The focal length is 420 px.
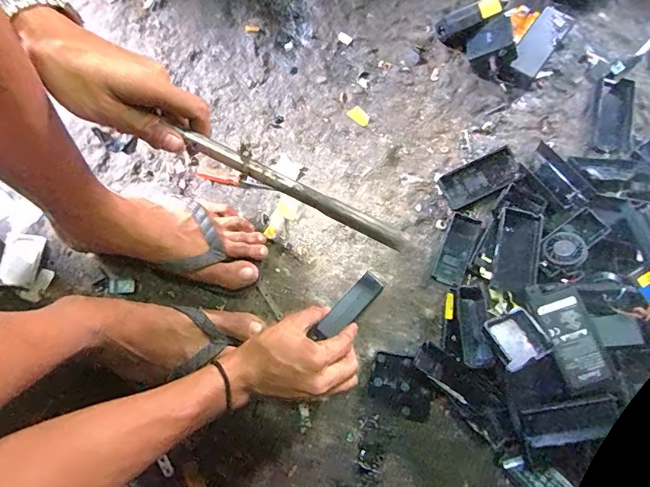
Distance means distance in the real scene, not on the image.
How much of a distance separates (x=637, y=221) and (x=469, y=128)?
22.9cm

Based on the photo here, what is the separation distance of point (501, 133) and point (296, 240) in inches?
12.11

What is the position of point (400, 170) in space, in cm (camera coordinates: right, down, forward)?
(9.8, -9.5, 54.9)

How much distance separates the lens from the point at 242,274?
47.8 cm

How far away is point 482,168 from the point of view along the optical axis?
0.551 meters

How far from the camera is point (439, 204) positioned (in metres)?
0.543

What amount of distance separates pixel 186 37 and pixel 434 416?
59.5cm

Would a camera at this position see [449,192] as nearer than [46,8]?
No

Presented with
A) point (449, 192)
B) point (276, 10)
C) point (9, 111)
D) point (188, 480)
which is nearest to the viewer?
point (9, 111)

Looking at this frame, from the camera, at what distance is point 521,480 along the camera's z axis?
1.517 ft

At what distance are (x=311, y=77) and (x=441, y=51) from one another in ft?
0.616

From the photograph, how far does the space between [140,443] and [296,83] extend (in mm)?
461

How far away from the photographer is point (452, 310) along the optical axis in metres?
0.498

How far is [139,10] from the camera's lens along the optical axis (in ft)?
1.967

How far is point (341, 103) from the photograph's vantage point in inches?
22.51

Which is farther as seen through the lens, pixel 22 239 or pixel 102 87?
pixel 22 239

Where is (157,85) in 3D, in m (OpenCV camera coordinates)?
(-0.134, -0.127, 0.339)

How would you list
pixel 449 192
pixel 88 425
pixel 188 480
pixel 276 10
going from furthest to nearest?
pixel 276 10 → pixel 449 192 → pixel 188 480 → pixel 88 425

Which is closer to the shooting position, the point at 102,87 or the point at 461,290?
the point at 102,87

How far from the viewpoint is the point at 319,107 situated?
56.9 cm

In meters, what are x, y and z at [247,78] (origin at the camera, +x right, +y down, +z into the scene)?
(-0.107, -0.227, 0.581)

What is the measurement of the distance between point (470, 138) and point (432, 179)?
3.27 inches

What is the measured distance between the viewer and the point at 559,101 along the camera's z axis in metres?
0.575
